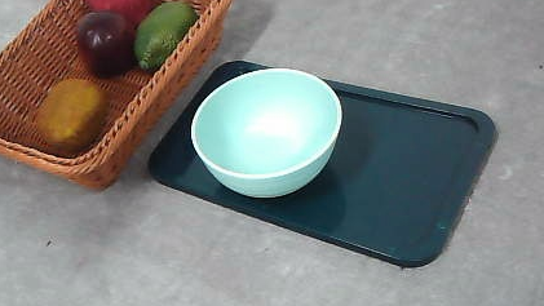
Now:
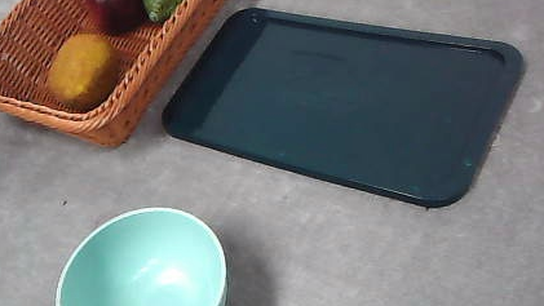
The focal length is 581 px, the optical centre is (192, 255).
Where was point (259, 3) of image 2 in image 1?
[245, 55]
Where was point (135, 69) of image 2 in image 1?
[124, 117]
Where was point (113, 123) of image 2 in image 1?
[100, 168]
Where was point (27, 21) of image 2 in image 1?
[18, 60]
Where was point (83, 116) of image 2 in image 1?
[71, 162]
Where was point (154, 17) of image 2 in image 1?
[144, 65]
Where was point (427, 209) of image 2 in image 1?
[402, 269]
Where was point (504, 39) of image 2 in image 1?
[478, 106]
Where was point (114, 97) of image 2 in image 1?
[103, 144]
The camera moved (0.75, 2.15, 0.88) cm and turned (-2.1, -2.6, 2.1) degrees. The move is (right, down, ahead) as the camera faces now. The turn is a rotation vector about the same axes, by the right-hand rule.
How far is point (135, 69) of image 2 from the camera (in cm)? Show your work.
Match in image 1: (124, 117)
Lens distortion: small
With the camera's turn undone = (124, 117) rotated by (2.1, 2.6, -2.1) degrees = (145, 97)
Shift in y = 97 - 69 = 28 px
Pixels from centre = 97 - 255 = -158 px
Depth = (focal length * move down - pixels from centre * move ahead) / shift = (581 * 2.15 - (-158) * 0.88) / 28 = (1249.15 - (-139.04)) / 28 = 1388.19 / 28 = 49.6 cm
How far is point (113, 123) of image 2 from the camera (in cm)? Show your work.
Match in image 1: (100, 168)
Lens distortion: small
With the camera's turn undone = (100, 168) rotated by (2.1, 2.6, -2.1) degrees = (123, 150)
Shift in y = 150 - 123 = 27 px
Pixels from centre = 150 - 255 = -105 px
Depth = (focal length * move down - pixels from centre * move ahead) / shift = (581 * 2.15 - (-105) * 0.88) / 27 = (1249.15 - (-92.4)) / 27 = 1341.55 / 27 = 49.7 cm
